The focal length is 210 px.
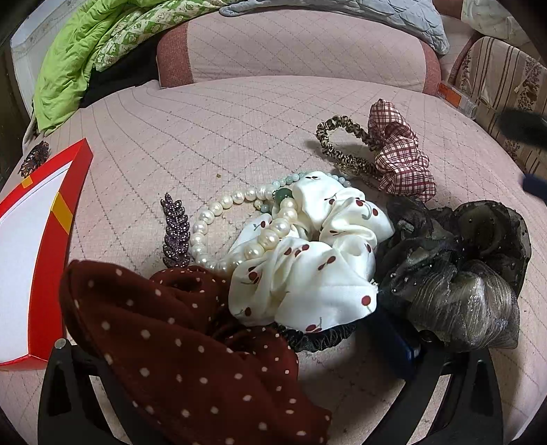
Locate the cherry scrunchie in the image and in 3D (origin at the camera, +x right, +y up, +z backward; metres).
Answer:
(307, 253), at (0.012, -0.011, -0.073)

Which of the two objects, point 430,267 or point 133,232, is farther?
point 133,232

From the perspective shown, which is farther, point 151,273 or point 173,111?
point 173,111

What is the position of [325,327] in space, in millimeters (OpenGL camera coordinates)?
(17, -33, -61)

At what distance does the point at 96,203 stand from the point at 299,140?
0.206 metres

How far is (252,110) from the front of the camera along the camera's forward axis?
0.791ft

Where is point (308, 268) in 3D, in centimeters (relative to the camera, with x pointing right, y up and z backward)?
(1.2, -1.5, -6.9)

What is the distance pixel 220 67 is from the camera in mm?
383

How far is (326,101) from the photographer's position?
0.887ft

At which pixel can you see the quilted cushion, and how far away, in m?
[237,135], 0.203 m

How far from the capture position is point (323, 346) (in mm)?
84

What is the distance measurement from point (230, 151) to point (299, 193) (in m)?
0.108

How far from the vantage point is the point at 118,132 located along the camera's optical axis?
0.237 meters

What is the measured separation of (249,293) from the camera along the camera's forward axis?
0.079 meters

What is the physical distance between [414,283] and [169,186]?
17.3 centimetres

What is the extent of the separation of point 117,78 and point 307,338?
68.1cm

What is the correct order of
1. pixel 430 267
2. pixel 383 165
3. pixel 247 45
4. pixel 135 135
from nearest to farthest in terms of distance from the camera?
pixel 430 267 → pixel 383 165 → pixel 135 135 → pixel 247 45

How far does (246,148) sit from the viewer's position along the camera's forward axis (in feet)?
0.615

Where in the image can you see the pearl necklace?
[216, 218]

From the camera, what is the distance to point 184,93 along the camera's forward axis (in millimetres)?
317
